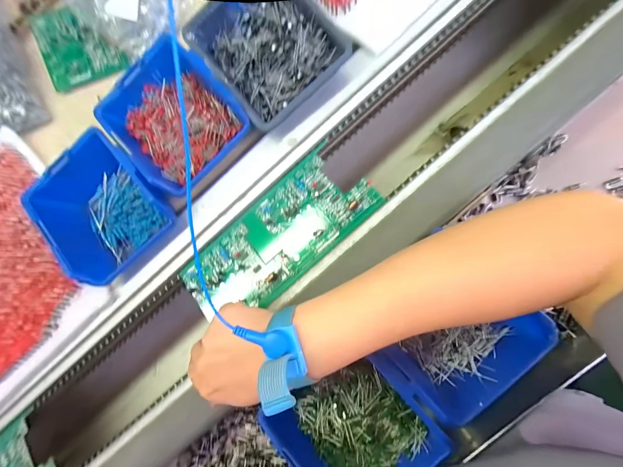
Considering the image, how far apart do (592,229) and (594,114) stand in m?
0.238

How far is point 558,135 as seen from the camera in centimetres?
28.7

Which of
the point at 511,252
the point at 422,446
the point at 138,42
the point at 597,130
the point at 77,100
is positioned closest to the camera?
the point at 511,252

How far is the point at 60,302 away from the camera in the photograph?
1.006 ft

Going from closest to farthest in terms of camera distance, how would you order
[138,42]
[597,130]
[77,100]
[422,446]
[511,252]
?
1. [511,252]
2. [422,446]
3. [597,130]
4. [138,42]
5. [77,100]

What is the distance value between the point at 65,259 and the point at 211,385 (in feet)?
0.703

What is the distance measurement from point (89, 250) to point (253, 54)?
0.934 ft

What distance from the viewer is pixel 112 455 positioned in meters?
0.273

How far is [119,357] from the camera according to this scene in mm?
363

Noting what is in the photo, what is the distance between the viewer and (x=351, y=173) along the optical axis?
39.6 cm

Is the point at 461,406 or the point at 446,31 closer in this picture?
the point at 461,406

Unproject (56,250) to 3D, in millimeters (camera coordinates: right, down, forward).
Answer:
(-261, 17, 278)

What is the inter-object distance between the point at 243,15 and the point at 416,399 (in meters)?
0.413

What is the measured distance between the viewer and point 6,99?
346 millimetres

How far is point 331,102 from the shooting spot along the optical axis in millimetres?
295

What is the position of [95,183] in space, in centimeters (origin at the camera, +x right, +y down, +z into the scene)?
(-25.7, -6.0, 32.2)

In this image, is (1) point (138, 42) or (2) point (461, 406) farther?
(1) point (138, 42)

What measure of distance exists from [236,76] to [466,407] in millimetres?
399

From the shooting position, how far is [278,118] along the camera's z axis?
0.284 m

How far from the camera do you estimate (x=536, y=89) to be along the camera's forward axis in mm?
243

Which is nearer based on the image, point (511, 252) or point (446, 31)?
point (511, 252)

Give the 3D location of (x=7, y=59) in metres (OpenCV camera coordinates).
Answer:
(-0.408, -0.235, 0.363)

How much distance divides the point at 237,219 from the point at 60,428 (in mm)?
400
